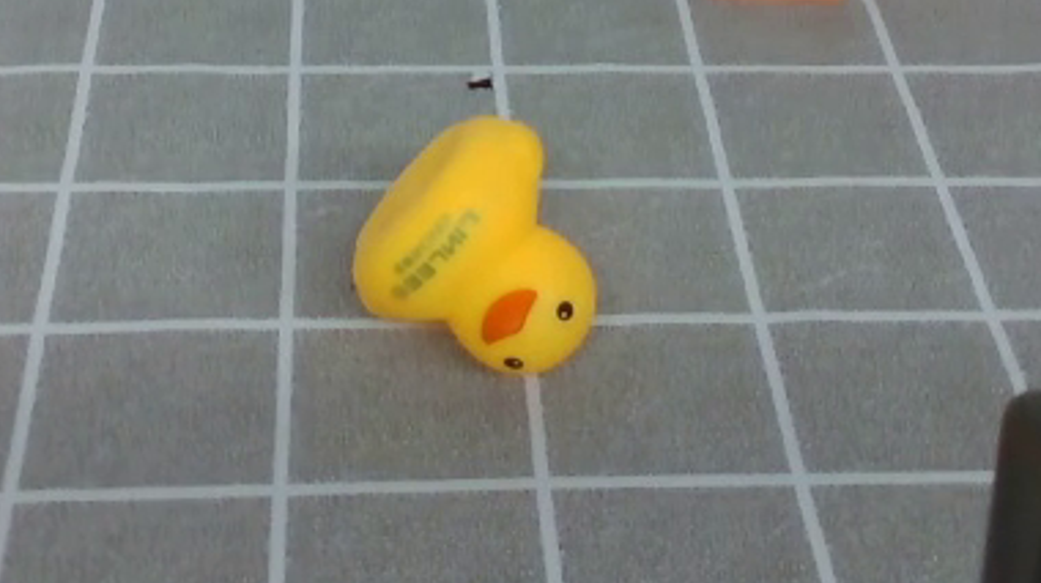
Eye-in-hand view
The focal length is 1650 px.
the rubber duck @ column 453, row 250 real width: 5 centimetres
